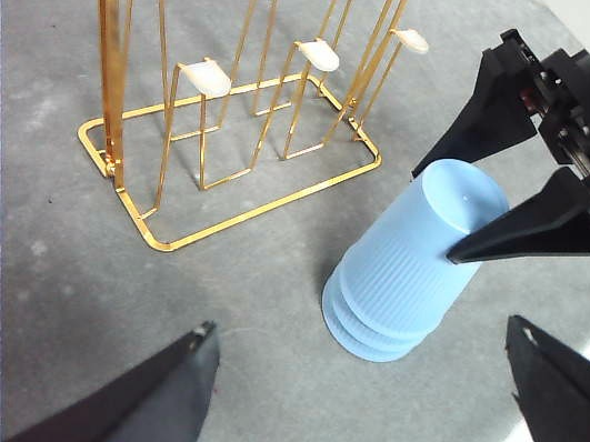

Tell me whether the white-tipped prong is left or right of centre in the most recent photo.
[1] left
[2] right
[2]
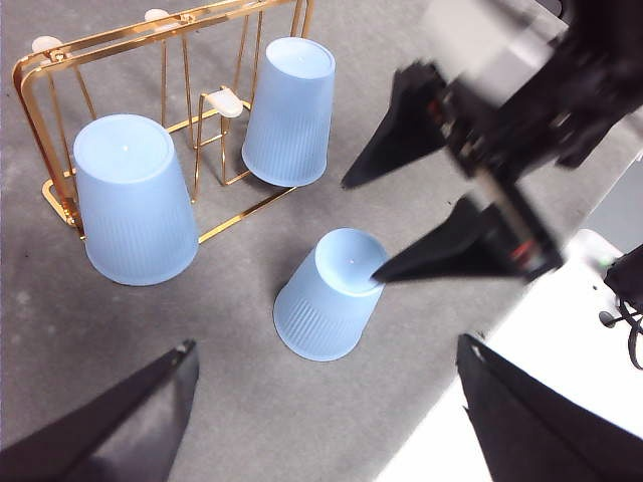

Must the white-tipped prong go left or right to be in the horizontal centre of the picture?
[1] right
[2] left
[1]
